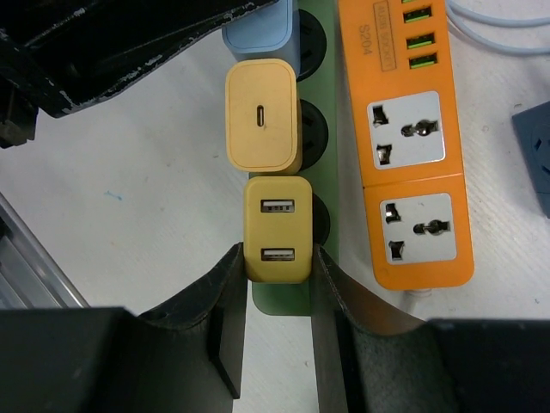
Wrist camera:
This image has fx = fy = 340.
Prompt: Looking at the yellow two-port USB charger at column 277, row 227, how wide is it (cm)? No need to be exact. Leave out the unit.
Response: 3

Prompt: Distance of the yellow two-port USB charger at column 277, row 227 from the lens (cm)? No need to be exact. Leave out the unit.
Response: 13

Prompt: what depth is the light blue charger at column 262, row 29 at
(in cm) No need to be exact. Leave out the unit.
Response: 13

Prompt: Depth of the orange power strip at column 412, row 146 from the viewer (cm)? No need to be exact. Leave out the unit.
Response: 17

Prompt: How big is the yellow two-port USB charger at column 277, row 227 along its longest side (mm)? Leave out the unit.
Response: 41

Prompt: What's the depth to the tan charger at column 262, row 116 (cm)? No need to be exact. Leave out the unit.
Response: 13

